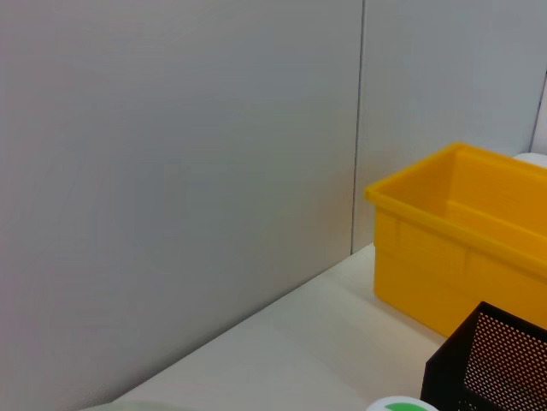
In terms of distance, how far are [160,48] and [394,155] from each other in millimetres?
302

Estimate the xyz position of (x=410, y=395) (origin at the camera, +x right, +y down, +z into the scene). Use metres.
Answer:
(0.109, 0.142, 0.399)

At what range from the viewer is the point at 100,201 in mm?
341

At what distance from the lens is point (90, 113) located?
31.5 cm

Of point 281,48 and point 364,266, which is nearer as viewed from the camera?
point 281,48

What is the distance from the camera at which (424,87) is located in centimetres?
54.3

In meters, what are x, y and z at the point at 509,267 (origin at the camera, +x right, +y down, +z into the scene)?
(0.168, 0.041, 0.365)

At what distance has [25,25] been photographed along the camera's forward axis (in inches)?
10.84

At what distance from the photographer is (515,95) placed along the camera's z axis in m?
0.70

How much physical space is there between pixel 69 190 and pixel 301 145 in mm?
200

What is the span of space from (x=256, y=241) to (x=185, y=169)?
0.11 metres

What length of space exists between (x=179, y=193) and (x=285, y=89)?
11.8 cm

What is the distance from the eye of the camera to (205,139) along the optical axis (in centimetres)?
37.8

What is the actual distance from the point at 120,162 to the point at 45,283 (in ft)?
0.30

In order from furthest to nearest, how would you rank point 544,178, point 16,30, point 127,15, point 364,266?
1. point 364,266
2. point 544,178
3. point 127,15
4. point 16,30

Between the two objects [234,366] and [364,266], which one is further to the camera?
[364,266]

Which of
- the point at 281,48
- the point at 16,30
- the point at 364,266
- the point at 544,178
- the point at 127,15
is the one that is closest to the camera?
the point at 16,30

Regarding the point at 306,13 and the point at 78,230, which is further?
the point at 306,13

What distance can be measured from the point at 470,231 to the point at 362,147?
0.526ft

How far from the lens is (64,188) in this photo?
12.67 inches

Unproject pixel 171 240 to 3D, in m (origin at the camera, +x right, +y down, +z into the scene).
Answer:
(-0.072, 0.024, 0.392)

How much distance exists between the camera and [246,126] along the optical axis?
39.9 centimetres

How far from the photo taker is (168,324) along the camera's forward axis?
42.3 cm
